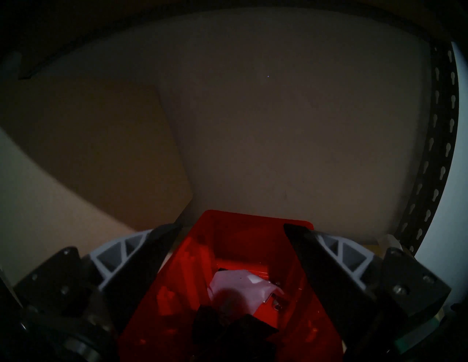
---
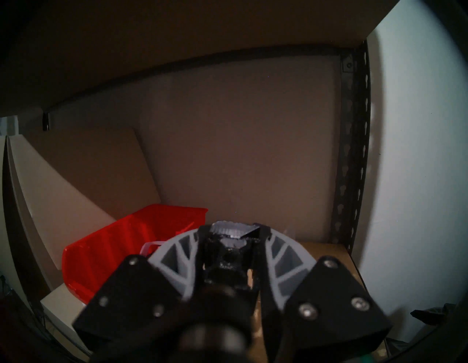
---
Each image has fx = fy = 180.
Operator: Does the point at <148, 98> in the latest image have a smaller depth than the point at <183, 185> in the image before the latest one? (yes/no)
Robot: no
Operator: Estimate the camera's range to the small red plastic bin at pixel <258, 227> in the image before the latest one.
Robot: around 16.7 cm
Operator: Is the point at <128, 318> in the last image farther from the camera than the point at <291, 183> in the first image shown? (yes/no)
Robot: no
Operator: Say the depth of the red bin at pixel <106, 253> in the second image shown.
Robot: around 19.0 cm
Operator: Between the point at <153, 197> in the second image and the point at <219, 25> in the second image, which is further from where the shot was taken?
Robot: the point at <153, 197> in the second image
